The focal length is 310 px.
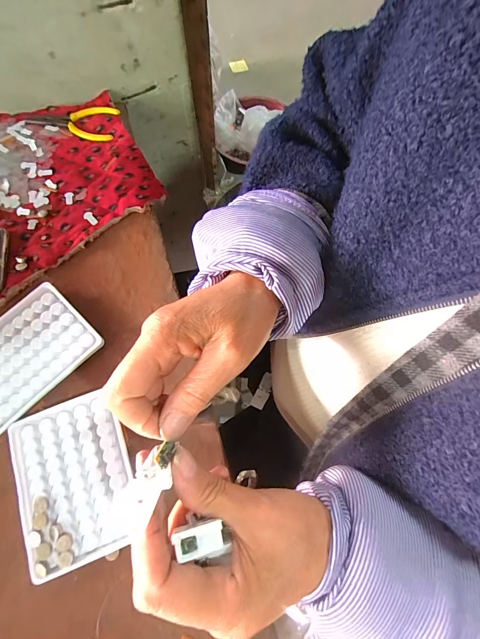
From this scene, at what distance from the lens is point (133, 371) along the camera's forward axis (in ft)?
0.562

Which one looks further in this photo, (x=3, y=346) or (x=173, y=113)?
(x=173, y=113)

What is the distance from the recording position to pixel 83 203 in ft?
1.244

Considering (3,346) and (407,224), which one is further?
(3,346)

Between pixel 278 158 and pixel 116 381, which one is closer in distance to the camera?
pixel 116 381

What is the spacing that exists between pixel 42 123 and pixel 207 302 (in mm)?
425

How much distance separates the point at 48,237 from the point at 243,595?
378 millimetres

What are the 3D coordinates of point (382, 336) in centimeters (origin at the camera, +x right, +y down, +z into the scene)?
(11.0, 1.3, 24.4)

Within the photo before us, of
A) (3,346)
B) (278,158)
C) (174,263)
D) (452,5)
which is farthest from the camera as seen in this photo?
(174,263)

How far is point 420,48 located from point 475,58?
3.1 centimetres

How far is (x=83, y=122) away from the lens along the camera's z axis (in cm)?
42.7

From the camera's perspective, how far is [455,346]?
0.629 ft

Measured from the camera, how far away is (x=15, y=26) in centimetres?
34.5

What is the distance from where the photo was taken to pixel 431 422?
0.198 m

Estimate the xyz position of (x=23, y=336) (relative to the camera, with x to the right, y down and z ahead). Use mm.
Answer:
(-219, 17, 318)

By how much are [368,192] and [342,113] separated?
11.1cm

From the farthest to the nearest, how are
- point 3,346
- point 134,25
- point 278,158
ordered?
point 134,25 → point 3,346 → point 278,158

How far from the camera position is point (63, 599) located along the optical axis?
0.250 m

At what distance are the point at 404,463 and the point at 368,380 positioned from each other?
0.243 ft

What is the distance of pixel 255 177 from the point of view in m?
0.286

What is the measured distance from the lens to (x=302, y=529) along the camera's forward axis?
0.180 metres

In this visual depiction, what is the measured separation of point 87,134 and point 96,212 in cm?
13.0

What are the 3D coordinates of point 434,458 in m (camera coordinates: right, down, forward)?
(0.119, 0.085, 0.192)
